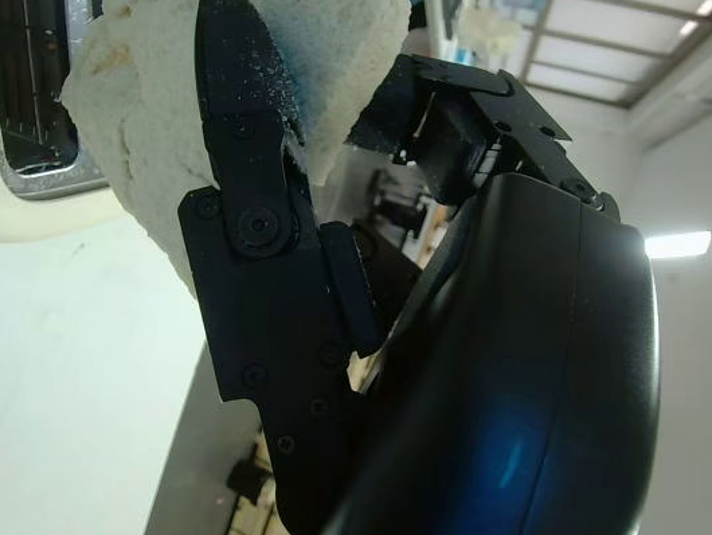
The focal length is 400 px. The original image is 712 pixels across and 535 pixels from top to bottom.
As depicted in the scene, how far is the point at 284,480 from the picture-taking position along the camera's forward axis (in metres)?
0.071

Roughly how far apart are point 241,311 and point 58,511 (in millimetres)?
569

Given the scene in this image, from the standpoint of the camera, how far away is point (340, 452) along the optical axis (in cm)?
7.1

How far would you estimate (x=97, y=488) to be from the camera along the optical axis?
1.694 ft

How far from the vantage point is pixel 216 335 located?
0.241 feet

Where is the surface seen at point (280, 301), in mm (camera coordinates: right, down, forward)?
(-14, 6, 74)

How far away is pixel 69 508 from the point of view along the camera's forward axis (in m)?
0.479

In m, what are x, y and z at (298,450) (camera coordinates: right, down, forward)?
(-0.010, 0.032, 0.071)

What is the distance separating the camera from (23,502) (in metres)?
0.413

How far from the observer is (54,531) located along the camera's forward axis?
18.33 inches

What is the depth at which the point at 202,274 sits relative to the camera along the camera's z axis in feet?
0.244

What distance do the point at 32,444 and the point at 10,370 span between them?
0.100 m

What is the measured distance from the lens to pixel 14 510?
1.329 ft

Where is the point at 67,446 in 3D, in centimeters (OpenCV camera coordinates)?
(-31.3, 19.5, 44.9)
